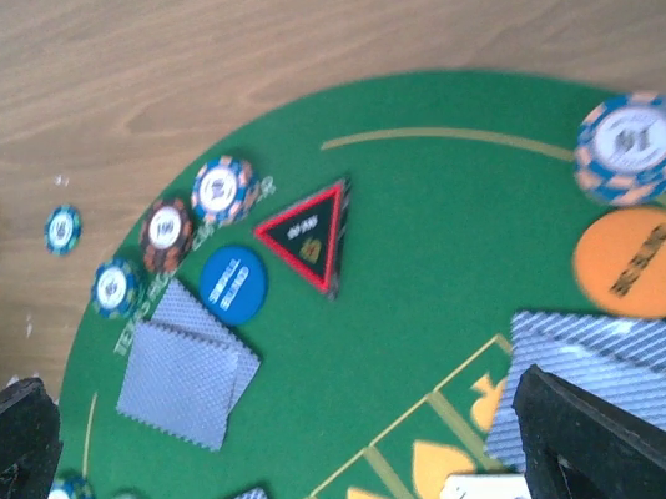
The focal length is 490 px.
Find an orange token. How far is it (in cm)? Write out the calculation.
Pixel: (627, 253)
Edge pixels: (627, 208), (627, 314)
Apparent size = 314 - 208 = 106 px
Actual size ≈ 4.7 cm
Distance from the camera = focal length × actual size / apparent size = 490 × 4.7 / 106 = 21.7 cm
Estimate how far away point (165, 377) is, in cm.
31.6
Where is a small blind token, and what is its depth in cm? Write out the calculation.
Pixel: (235, 275)
Edge pixels: (209, 309), (258, 259)
Apparent size = √((258 - 209)² + (309 - 259)²) = 70 px
Actual size ≈ 4.5 cm
Distance from the camera = focal length × actual size / apparent size = 490 × 4.5 / 70 = 31.5 cm
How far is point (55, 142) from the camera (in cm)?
41.3
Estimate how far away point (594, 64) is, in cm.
23.5
